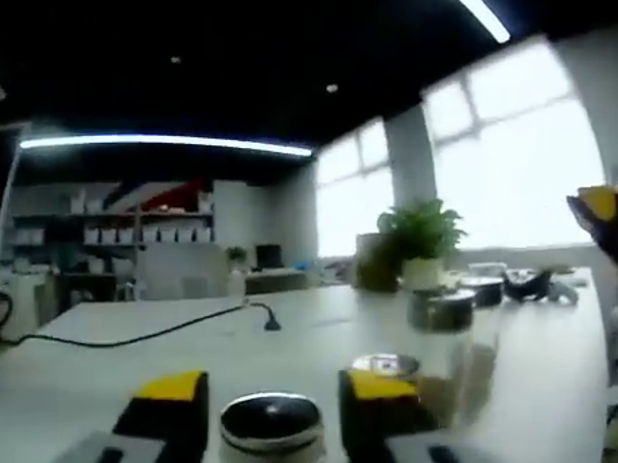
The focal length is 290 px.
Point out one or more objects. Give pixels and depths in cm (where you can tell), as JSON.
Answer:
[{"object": "white table", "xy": [12, 399]}, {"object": "desk", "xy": [41, 380]}, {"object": "potted plant", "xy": [419, 240], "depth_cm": 101.0}, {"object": "black cable", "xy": [151, 334]}, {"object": "bottle", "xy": [271, 447], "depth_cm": 8.6}]

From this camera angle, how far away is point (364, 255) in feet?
4.093

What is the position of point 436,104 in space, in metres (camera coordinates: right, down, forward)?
(1.491, -1.455, 2.754)

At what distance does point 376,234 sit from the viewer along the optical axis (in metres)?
1.194

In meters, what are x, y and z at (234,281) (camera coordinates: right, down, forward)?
(-0.793, 0.541, 2.920)

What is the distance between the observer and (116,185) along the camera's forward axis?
4671 millimetres

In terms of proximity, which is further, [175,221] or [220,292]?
[175,221]

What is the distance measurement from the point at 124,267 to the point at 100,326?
12.540ft

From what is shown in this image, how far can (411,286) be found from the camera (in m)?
0.959

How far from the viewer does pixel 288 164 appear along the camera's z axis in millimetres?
6025

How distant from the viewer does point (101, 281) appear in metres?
4.002

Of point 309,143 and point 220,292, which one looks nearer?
point 220,292

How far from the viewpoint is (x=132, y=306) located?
0.839m

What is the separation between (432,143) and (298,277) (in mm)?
2188

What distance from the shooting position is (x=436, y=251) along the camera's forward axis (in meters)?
0.986

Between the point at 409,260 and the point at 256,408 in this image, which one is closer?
the point at 256,408

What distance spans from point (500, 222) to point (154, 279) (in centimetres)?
276.6

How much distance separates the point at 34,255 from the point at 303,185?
553.8 centimetres
